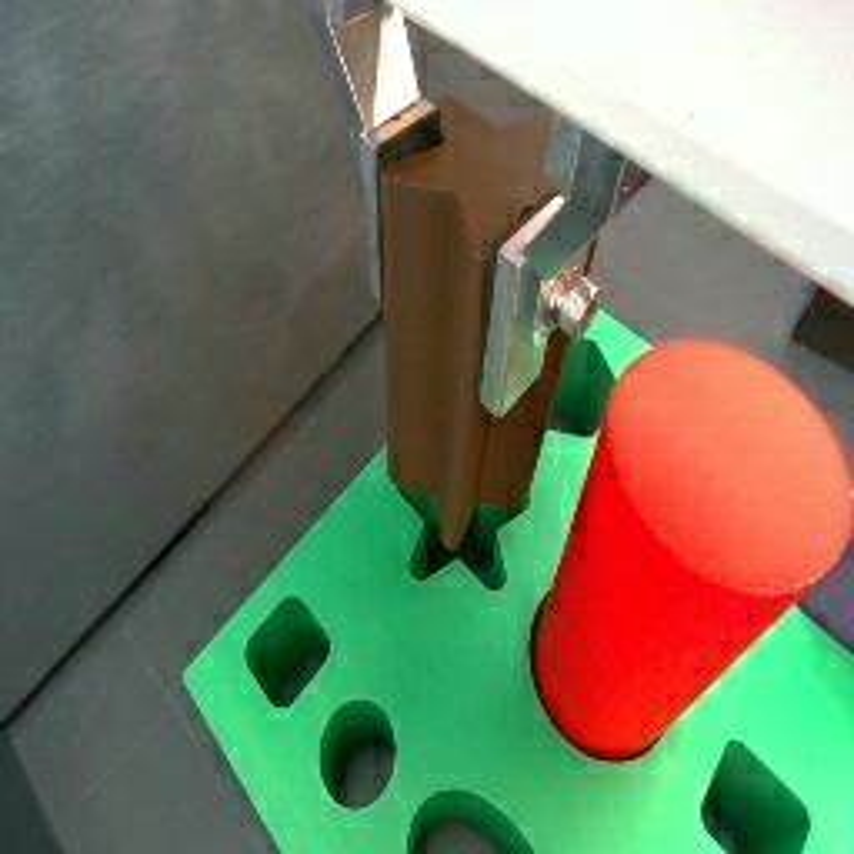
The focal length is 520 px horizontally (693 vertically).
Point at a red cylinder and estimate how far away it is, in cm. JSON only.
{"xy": [715, 495], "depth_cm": 10.6}
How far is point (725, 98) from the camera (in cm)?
6.4
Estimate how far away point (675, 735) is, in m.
0.179
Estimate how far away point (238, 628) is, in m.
0.202
